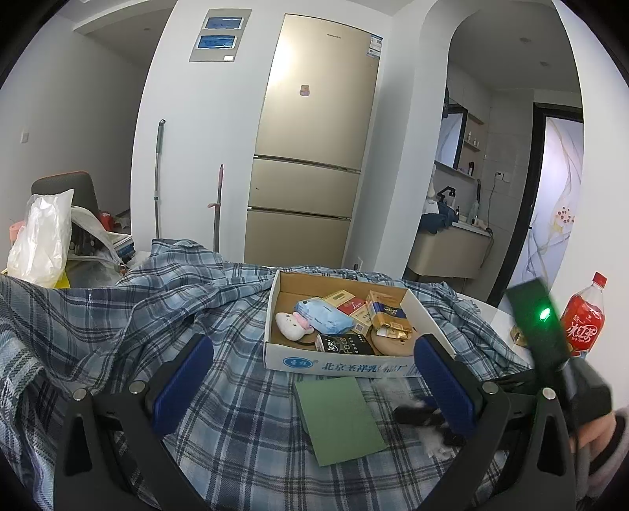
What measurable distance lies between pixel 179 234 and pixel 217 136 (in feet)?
2.401

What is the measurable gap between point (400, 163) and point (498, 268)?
133.6 cm

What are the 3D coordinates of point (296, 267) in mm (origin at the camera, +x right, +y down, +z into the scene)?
(-37, 6, 482)

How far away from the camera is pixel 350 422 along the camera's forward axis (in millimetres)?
194

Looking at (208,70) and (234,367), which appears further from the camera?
(208,70)

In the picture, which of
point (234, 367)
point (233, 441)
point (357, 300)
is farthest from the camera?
point (357, 300)

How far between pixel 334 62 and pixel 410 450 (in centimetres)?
134.7

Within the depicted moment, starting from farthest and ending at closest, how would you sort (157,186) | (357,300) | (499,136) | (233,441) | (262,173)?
(499,136), (157,186), (262,173), (357,300), (233,441)

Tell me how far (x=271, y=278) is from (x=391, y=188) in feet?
3.747

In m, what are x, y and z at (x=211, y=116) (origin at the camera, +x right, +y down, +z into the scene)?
(-0.678, -0.975, 1.260)

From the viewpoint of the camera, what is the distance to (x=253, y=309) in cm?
35.2

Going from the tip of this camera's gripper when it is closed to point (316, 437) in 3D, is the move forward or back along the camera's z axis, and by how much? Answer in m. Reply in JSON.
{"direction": "forward", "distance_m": 0.044}

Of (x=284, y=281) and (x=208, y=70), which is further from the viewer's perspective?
(x=208, y=70)

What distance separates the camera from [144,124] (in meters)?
1.146

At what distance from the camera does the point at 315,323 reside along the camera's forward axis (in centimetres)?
32.2

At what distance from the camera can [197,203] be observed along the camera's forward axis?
1.484m

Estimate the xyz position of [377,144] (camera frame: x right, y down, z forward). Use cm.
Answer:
(43.1, -83.5, 148.1)

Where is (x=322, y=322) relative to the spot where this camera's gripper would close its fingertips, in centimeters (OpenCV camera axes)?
(1.1, 4.2, 18.7)

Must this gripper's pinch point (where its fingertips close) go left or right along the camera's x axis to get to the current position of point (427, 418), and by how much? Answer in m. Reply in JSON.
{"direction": "right", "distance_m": 0.086}

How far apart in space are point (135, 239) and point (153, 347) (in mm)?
1738

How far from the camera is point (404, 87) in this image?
3.689ft

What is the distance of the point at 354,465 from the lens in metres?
0.156

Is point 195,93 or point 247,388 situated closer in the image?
point 247,388

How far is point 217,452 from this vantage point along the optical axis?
0.469 feet

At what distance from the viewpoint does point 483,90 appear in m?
1.437

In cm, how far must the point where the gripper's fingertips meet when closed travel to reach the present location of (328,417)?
12.8

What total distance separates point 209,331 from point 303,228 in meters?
0.955
